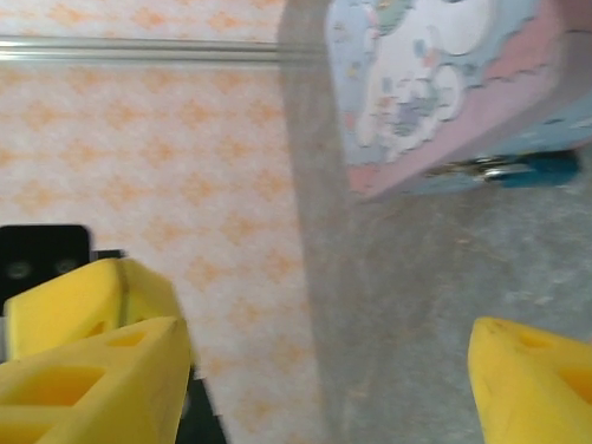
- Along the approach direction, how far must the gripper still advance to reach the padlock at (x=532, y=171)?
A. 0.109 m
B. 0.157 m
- A. 0.109 m
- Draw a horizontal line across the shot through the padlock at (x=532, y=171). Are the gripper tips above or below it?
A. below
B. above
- A. below
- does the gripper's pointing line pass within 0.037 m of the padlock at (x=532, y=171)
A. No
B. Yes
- A. No
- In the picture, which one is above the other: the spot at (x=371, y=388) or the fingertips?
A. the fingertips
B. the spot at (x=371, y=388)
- A. the fingertips
